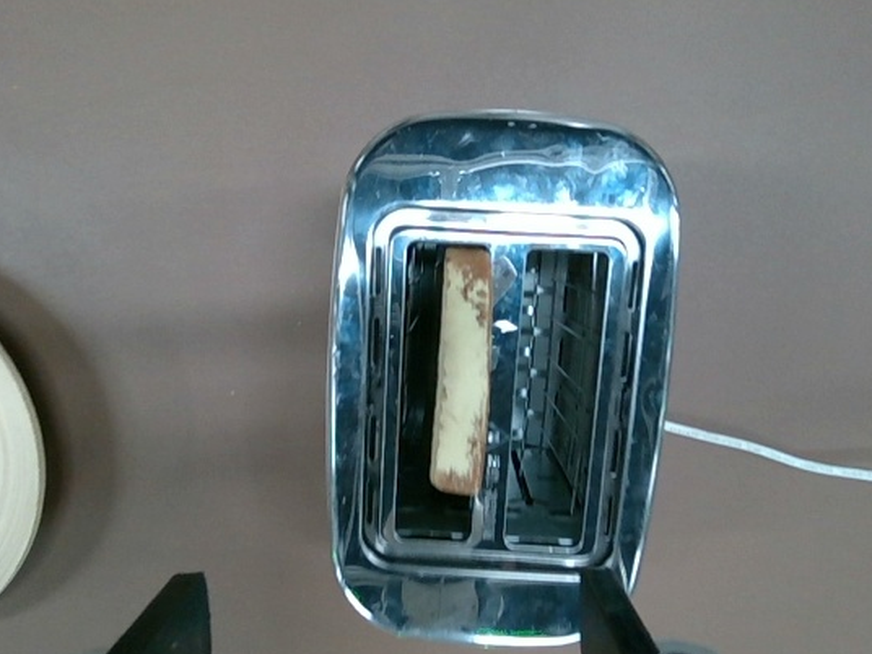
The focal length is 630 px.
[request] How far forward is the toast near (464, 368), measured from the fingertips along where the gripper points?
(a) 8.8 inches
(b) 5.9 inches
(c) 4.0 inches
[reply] c
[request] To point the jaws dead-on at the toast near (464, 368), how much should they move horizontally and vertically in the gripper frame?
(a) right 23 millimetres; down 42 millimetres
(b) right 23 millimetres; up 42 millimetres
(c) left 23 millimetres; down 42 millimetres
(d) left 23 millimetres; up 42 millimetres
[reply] b
